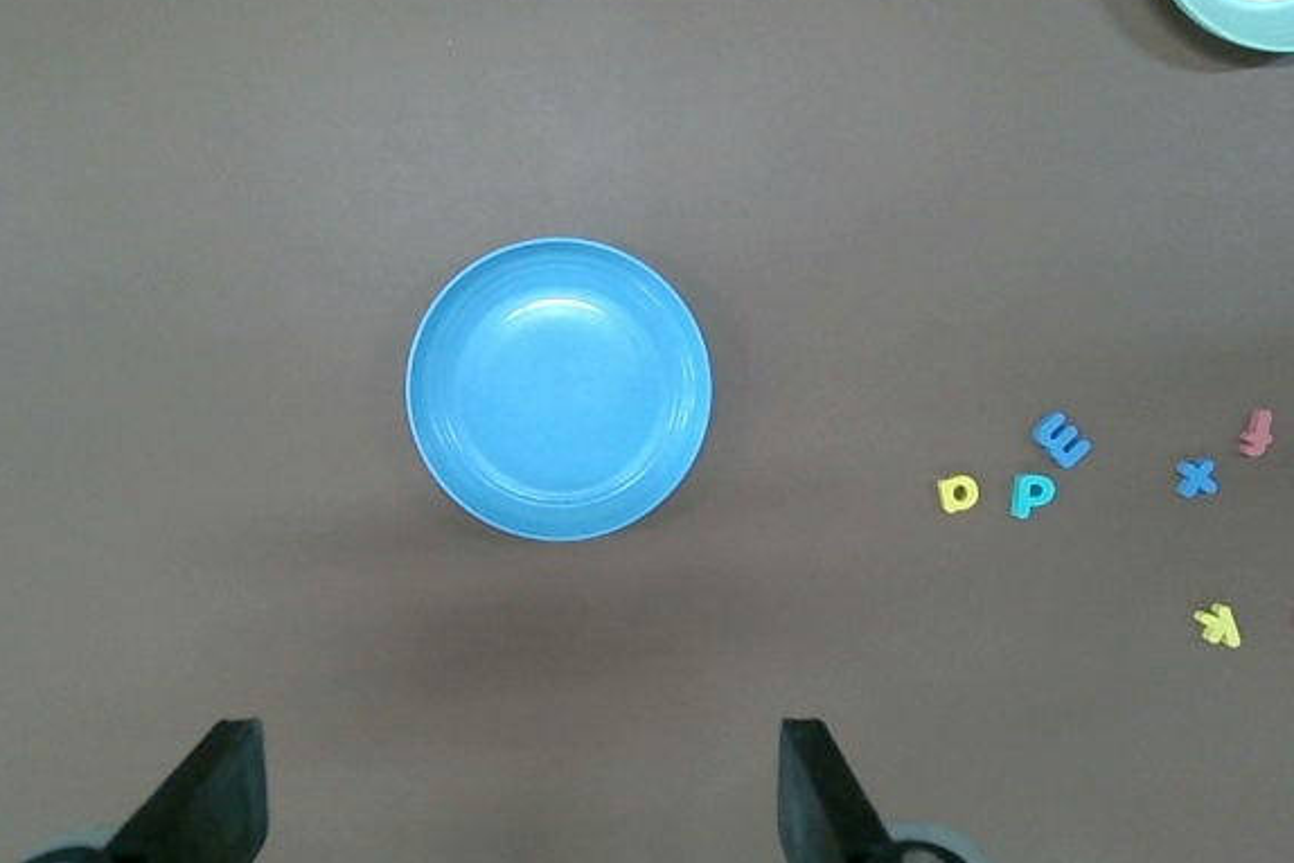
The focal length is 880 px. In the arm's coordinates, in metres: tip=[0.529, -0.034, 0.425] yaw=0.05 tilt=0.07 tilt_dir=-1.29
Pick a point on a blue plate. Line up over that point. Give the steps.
Blue plate: pixel (560, 375)
Spot straight below the gripper: (554, 405)
Gap right in the image ~ 0.005 m
Gap up in the image ~ 0.020 m
Image right, in the arm's axes = (cos(yaw), sin(yaw)) = (cos(0.05), sin(0.05)) = (0.999, 0.050)
Image up, in the arm's axes = (-sin(yaw), cos(yaw)) = (-0.050, 0.999)
Move = gap right * image right + gap up * image up = 0.005 * (0.999, 0.050) + 0.020 * (-0.050, 0.999) = (0.004, 0.020) m
Goal = tip + move = (0.529, -0.034) + (0.004, 0.020) = (0.533, -0.014) m
Distance to move = sqrt(0.004**2 + 0.020**2) = 0.02040 m
Lined up already (within 0.02 m)? 0.02040 >= 0.02, so no
